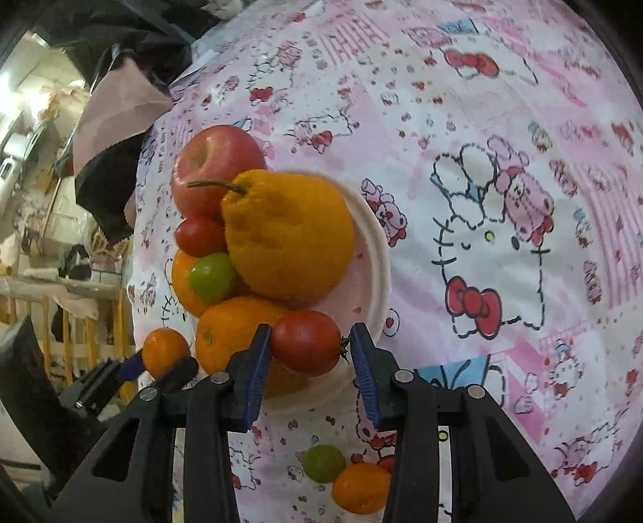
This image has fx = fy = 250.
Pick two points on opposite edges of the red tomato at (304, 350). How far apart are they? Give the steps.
Actual span ≈ 3.1 cm
Edge pixels: (303, 374), (308, 310)
Span in the image = √((308 - 303)² + (374 - 310)²) = 64 px
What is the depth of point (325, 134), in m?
0.21
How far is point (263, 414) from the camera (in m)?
0.19
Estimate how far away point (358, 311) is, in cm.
16.6
